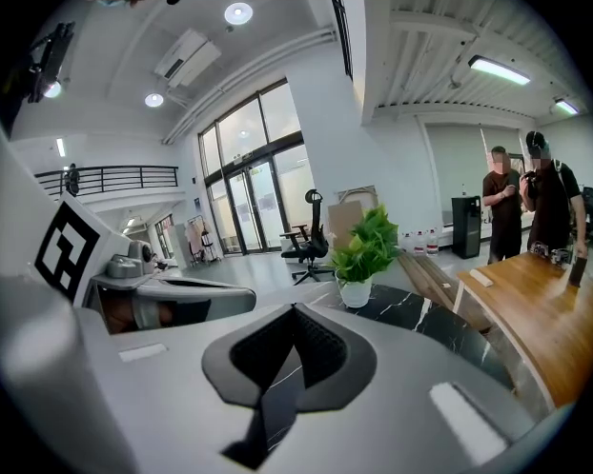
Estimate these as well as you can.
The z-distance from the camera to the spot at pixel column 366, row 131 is 88.6 inches.
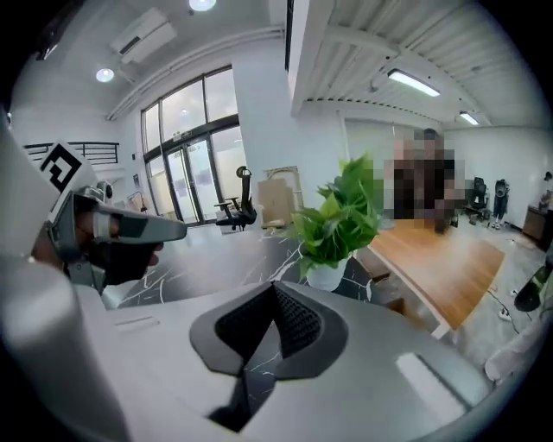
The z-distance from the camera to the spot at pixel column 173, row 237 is 5.0 inches.
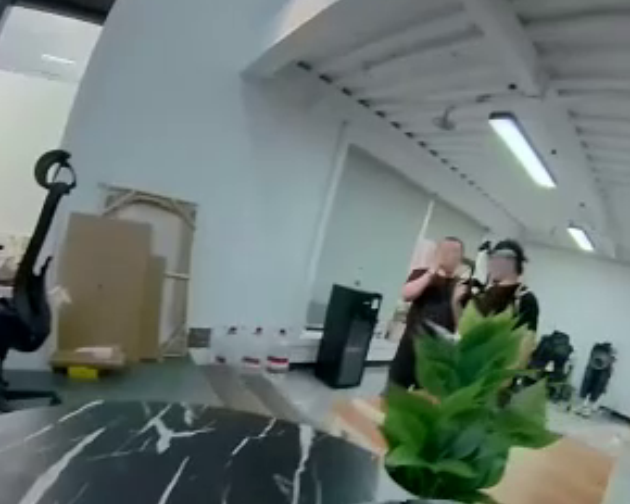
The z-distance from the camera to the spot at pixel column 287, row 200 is 133.4 inches.
